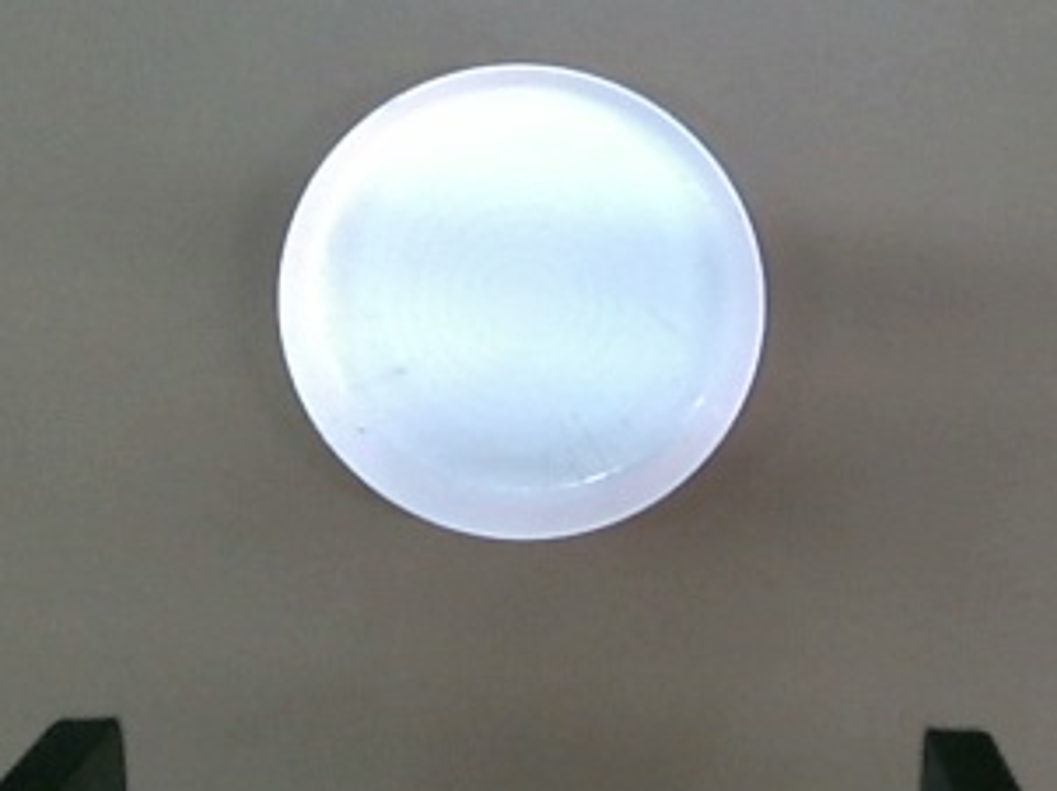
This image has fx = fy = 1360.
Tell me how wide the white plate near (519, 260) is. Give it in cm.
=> Approx. 18.3cm
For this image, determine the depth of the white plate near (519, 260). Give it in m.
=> Approx. 0.529m
